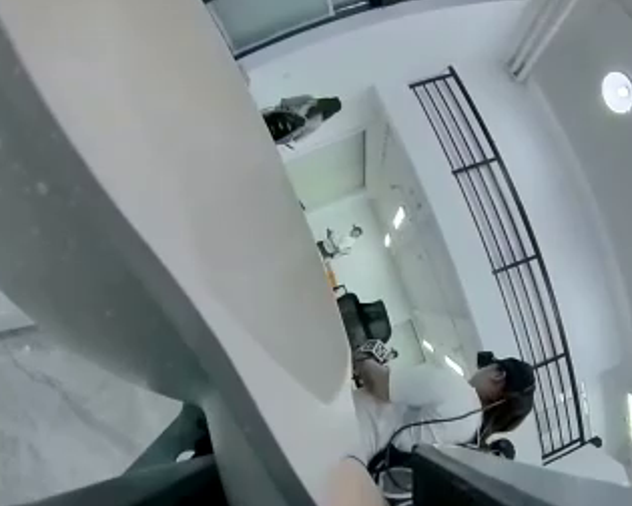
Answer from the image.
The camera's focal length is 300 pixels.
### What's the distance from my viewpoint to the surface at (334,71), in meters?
3.421 meters

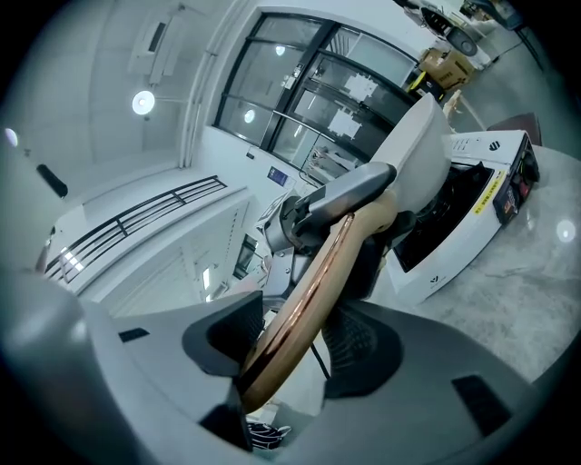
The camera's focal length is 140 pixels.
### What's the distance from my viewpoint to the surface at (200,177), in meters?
2.987 meters

